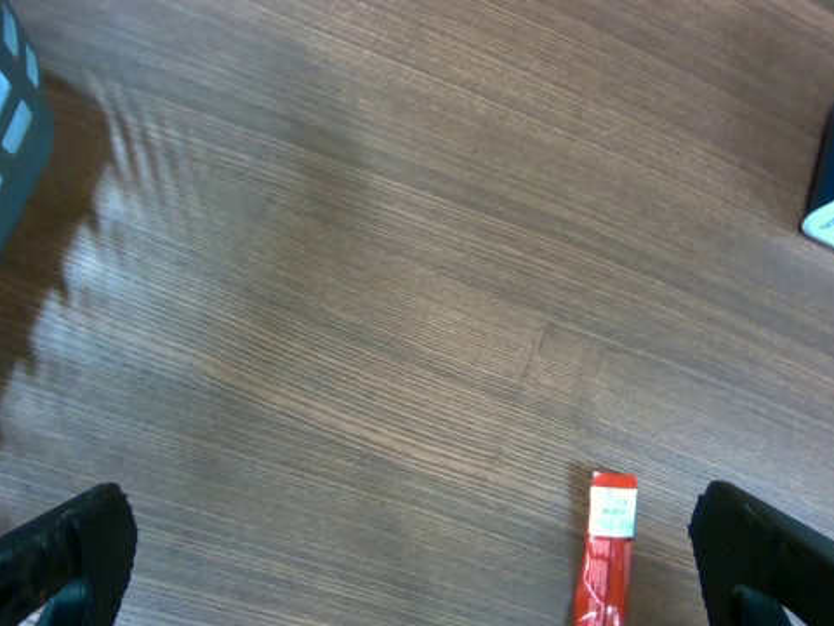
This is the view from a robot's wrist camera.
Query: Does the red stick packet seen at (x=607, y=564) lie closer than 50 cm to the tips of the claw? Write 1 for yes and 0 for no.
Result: 1
